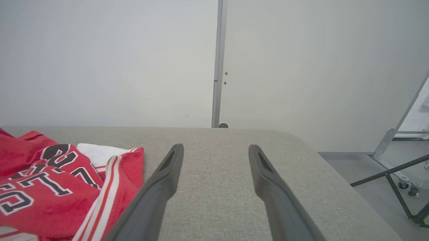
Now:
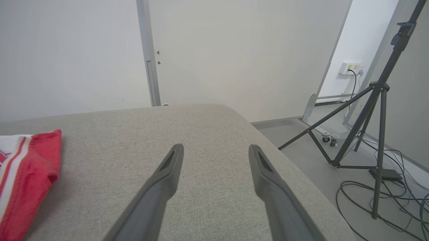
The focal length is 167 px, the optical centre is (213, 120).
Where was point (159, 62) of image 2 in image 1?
[225, 82]
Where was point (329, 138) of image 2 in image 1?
[409, 185]
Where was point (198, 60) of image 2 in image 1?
[263, 83]
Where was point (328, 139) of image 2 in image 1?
[407, 186]
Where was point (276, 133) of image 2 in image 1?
[338, 168]
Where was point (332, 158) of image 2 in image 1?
[414, 213]
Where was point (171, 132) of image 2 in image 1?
[245, 165]
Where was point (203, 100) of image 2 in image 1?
[262, 123]
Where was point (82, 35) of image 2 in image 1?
[163, 55]
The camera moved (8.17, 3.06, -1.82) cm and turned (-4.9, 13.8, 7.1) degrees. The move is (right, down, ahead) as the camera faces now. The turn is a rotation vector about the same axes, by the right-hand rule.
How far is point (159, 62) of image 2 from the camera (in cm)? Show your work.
In image 1: (225, 82)
Lens distortion: small
Corrected for the turn = (225, 82) rotated by (4.9, -13.8, -7.1) degrees = (178, 67)
Parallax in x = 178 − 159 = 19 px
Pixels from centre = 178 − 213 = -35 px
Depth = (focal length × move right − pixels from centre × move ahead) / parallax = (167 × 8.17 − (-35) × (-1.82)) / 19 = (1364.39 − 63.7) / 19 = 1300.69 / 19 = 68.5 cm
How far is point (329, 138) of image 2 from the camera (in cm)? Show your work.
In image 1: (409, 185)
Lens distortion: too large to triangulate
Estimated depth ≈ 116.7 cm
